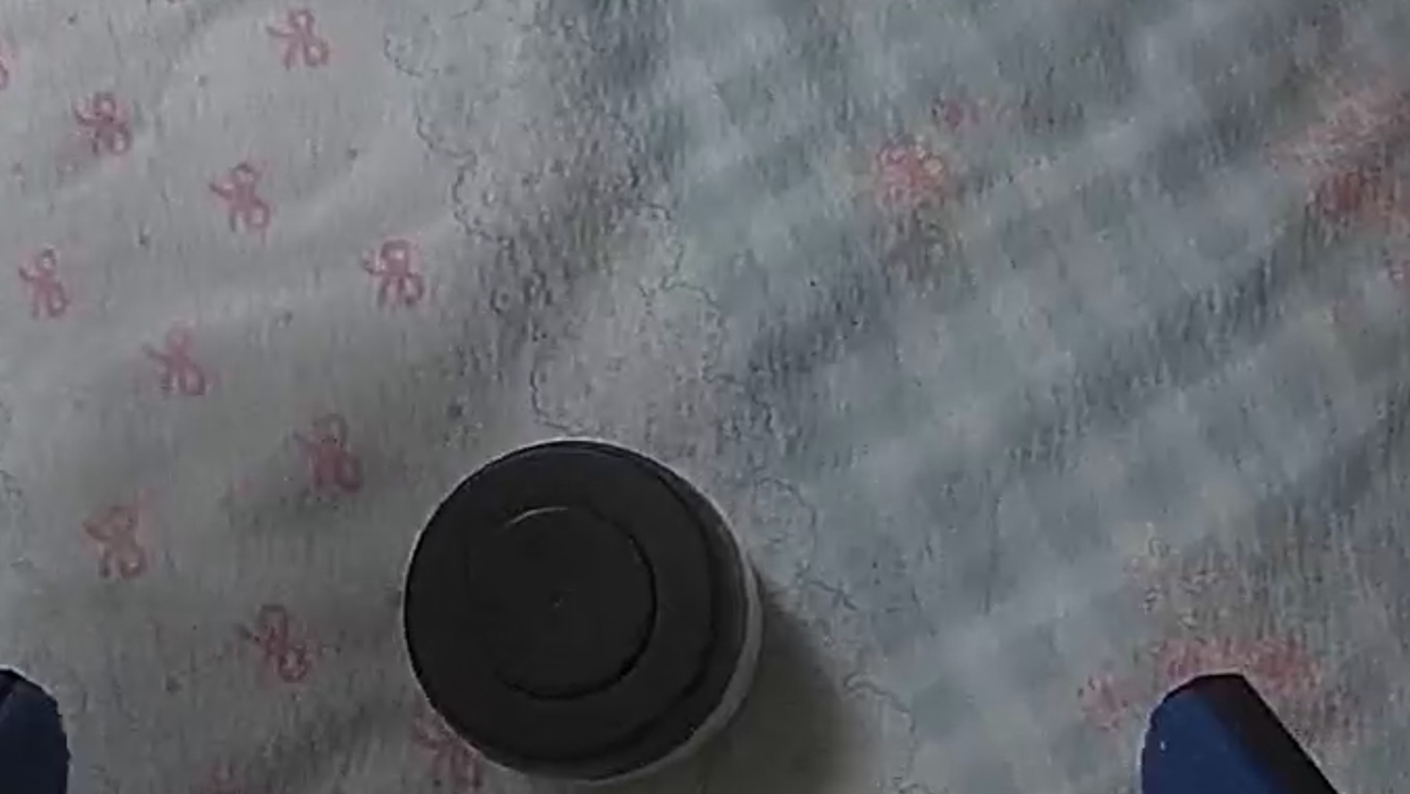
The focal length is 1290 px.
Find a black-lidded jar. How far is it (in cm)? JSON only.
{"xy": [588, 613], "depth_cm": 18.9}
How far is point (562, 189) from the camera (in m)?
0.254
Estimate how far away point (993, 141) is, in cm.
24.7
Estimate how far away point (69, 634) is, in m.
0.237
